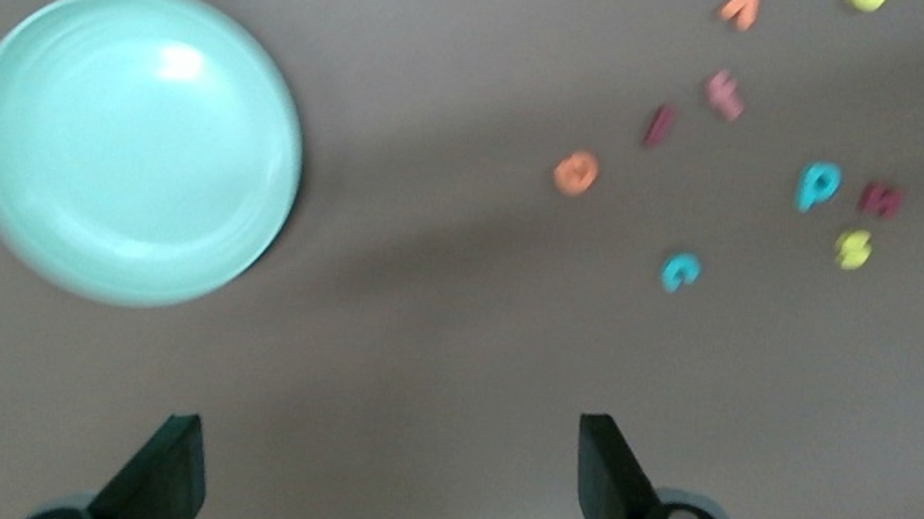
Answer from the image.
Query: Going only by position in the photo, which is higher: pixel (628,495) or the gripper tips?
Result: the gripper tips
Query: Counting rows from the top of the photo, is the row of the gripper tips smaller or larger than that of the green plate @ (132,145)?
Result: larger
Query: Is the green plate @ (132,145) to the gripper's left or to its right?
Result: left
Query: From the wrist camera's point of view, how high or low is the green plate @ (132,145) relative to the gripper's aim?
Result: up 0.068 m
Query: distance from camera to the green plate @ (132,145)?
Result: 0.412 m
